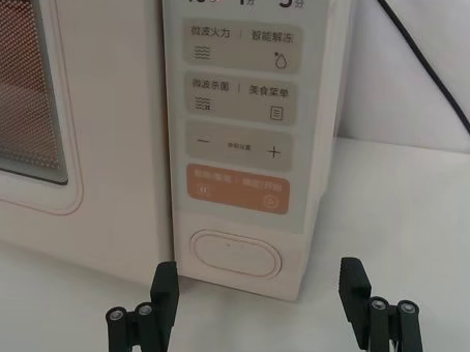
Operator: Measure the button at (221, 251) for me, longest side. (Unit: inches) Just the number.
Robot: 2.2
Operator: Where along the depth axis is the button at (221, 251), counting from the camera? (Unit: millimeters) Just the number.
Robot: 248
